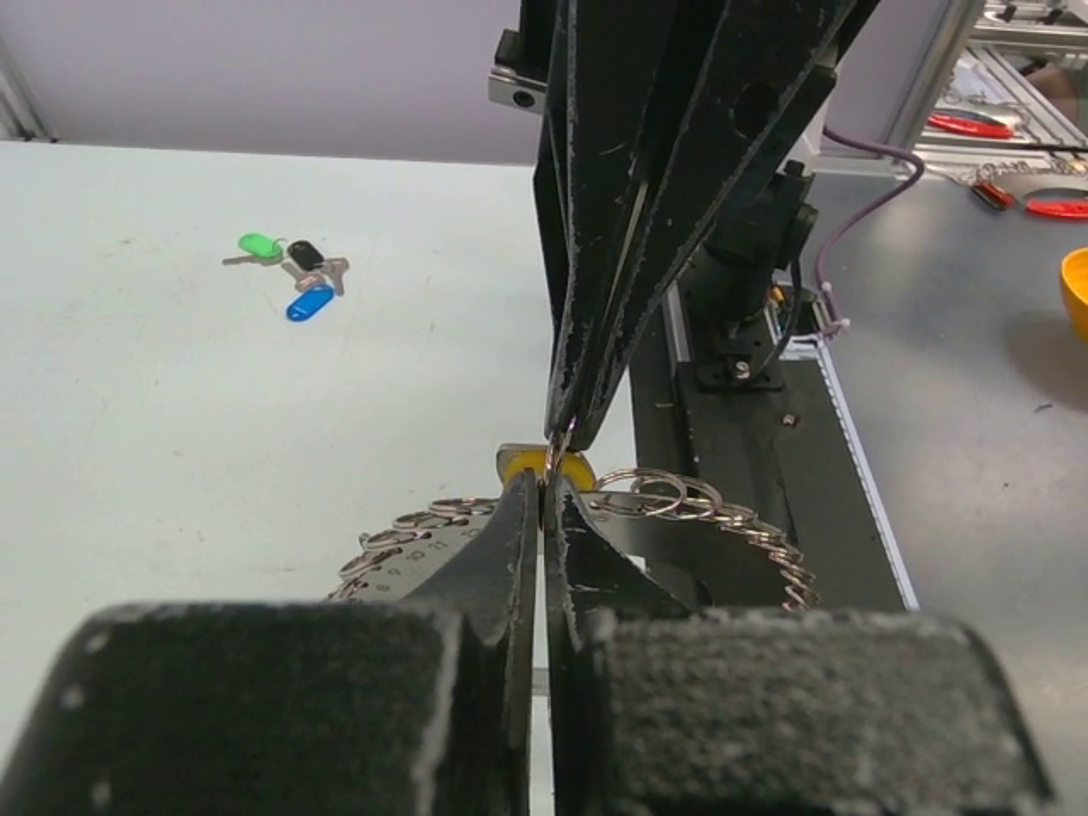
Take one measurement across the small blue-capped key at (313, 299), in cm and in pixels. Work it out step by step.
Real size ≈ 4.7 cm
Edge pixels: (288, 319), (330, 287)
Apparent size = √((330 - 288)² + (319 - 287)²) = 53 px
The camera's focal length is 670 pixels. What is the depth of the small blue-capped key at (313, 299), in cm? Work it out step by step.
Depth = focal length · real size / apparent size = 670 · 4.7 / 53 = 59.4 cm
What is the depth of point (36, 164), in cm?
69.9
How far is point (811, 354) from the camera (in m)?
0.556
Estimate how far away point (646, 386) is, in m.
0.541
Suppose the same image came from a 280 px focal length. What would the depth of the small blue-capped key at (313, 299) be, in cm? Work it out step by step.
Depth = focal length · real size / apparent size = 280 · 4.7 / 53 = 24.8 cm
